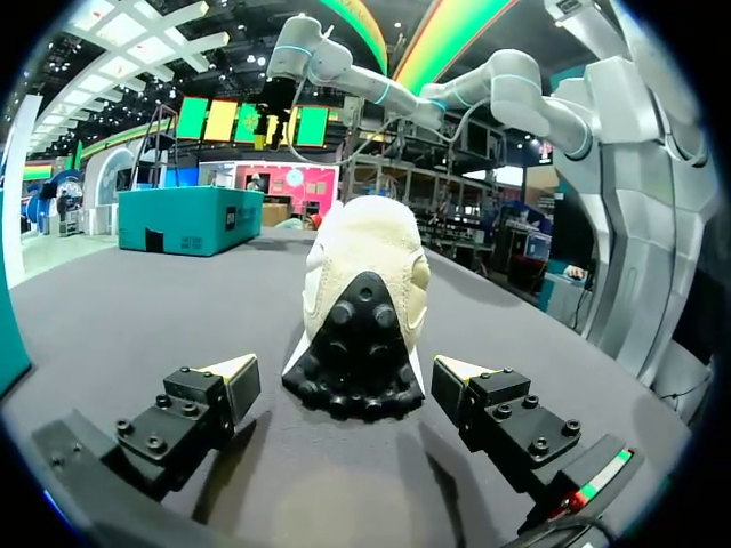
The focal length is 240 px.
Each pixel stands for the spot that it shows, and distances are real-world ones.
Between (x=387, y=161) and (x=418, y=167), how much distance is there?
0.367m

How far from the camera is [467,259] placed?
2805 mm

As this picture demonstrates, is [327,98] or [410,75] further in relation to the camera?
[327,98]

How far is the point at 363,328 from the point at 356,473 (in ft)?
0.241

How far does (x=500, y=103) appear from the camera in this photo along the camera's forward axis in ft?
1.108

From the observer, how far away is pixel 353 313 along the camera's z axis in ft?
0.337

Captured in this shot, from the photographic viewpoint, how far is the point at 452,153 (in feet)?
7.362

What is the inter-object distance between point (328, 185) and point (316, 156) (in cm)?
83.1

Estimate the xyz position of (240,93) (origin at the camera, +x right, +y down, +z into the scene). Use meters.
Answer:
(-2.700, -4.154, 3.913)

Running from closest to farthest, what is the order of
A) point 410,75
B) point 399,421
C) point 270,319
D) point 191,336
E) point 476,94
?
1. point 399,421
2. point 191,336
3. point 270,319
4. point 476,94
5. point 410,75

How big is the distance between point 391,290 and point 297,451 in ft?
0.309

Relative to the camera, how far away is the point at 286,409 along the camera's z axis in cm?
12.2

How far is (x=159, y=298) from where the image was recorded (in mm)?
216

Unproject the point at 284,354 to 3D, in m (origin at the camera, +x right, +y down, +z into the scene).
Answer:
(-0.057, 0.064, 0.177)

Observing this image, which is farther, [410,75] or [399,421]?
[410,75]

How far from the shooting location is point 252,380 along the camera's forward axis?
0.312 ft

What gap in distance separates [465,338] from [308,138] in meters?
5.333

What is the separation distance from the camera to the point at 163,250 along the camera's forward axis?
39.2 cm

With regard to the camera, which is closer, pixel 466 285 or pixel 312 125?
pixel 466 285

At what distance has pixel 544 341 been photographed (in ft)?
0.742

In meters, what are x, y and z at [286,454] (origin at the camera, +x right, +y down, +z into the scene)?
(-0.035, 0.089, 0.091)

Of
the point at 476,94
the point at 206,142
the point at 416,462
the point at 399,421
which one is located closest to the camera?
the point at 416,462

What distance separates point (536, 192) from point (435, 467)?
17.312ft
